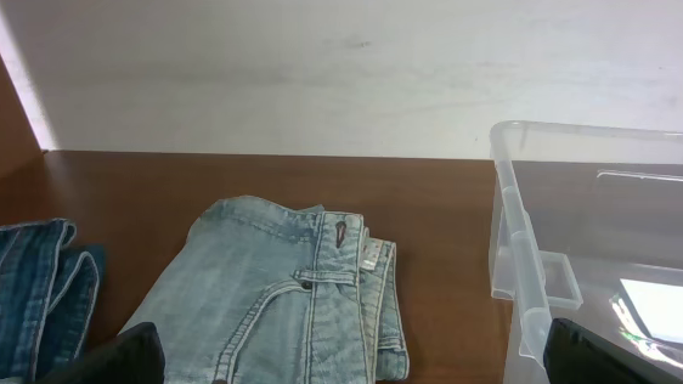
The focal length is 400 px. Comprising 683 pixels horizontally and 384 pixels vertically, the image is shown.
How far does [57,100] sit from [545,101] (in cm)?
76.2

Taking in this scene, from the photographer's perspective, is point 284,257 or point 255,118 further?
point 255,118

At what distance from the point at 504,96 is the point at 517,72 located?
37 millimetres

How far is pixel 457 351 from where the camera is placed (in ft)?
0.979

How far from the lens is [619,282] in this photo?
0.357 metres

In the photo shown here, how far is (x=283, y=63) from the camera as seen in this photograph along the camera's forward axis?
1.927ft

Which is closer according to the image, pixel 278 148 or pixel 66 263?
pixel 66 263

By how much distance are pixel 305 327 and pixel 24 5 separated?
2.116 feet

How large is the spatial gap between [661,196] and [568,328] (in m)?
0.362

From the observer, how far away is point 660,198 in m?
0.350

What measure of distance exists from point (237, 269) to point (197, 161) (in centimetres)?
35.7

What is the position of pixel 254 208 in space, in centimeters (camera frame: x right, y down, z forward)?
(-8.3, 1.6, 38.3)

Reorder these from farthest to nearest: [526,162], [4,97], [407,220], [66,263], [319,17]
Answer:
[4,97], [319,17], [407,220], [526,162], [66,263]

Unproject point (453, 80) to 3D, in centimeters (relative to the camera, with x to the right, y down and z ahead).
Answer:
(16.4, -16.2, 57.2)

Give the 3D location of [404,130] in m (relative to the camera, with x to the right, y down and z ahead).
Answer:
(0.098, -0.095, 0.614)

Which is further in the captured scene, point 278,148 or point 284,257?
point 278,148

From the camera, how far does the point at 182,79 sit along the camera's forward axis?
61.5cm

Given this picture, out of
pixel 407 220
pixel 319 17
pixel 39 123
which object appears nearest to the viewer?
pixel 407 220

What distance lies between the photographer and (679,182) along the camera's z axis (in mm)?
340

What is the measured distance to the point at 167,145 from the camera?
670mm

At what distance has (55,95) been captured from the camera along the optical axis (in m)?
0.650

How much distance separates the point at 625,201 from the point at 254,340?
351 mm

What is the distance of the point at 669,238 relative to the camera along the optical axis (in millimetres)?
367
